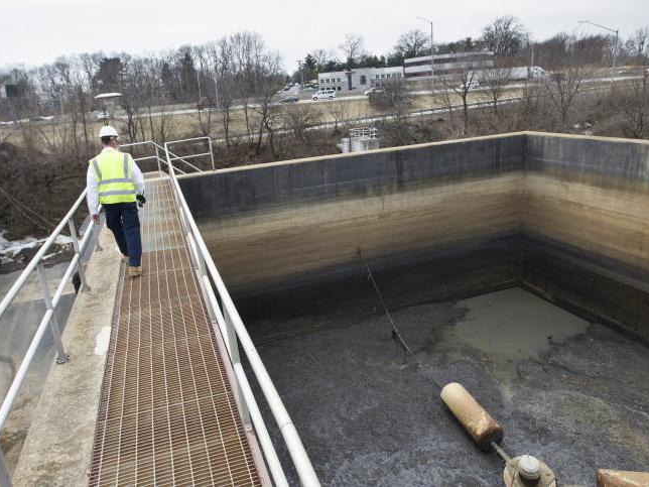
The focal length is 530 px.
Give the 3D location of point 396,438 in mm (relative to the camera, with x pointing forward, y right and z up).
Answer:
(8333, 1139, -3071)

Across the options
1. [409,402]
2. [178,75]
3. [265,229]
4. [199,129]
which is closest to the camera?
[409,402]

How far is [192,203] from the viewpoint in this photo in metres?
11.0

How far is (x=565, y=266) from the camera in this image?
41.4 ft

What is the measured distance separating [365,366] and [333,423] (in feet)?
5.86

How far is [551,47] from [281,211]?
38.7 m

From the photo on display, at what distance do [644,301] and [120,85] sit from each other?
2981 centimetres

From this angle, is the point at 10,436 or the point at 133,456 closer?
the point at 133,456

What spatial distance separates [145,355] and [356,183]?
349 inches

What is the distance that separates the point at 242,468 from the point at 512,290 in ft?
40.7

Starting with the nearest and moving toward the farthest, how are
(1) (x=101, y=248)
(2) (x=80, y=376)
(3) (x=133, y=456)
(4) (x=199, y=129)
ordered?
(3) (x=133, y=456)
(2) (x=80, y=376)
(1) (x=101, y=248)
(4) (x=199, y=129)

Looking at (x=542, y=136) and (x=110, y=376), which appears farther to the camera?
(x=542, y=136)

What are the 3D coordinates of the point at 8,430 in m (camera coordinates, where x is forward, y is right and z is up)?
(9.61, -5.68, -3.35)

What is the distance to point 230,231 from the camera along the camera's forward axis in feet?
37.3

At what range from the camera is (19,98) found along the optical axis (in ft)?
112

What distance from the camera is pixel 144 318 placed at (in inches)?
183

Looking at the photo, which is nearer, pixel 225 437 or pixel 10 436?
pixel 225 437

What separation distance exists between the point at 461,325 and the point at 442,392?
3442 millimetres

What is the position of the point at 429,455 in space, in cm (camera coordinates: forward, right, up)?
(793, 159, -318)

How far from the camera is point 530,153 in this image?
13481 mm

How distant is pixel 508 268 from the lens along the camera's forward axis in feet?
46.3

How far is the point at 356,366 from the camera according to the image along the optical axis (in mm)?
10374

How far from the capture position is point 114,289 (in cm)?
529
